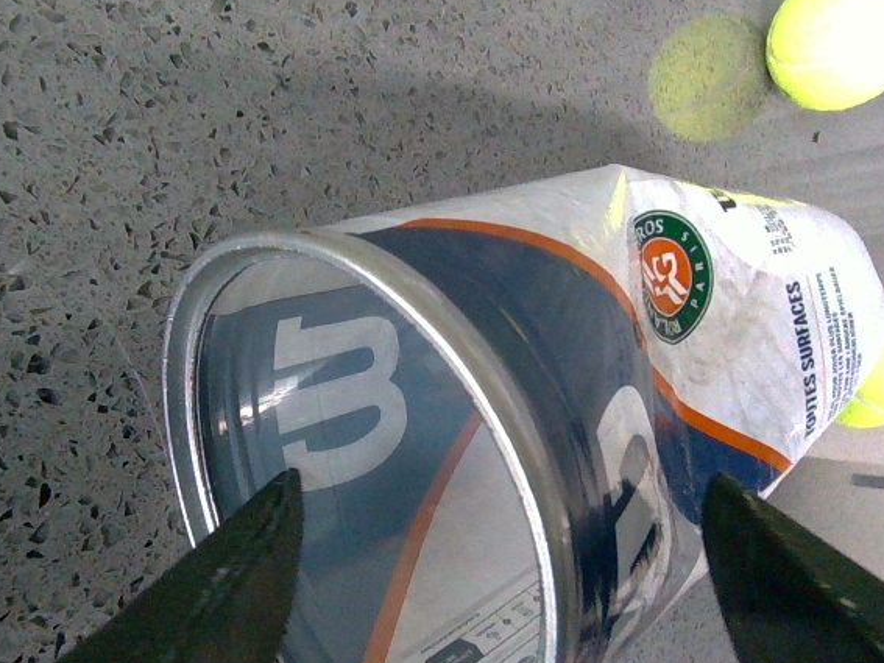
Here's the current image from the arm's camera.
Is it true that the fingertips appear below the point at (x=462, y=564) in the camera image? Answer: No.
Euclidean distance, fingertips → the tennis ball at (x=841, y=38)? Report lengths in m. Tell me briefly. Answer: 0.313 m.
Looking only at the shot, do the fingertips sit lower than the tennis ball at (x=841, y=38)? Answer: Yes.
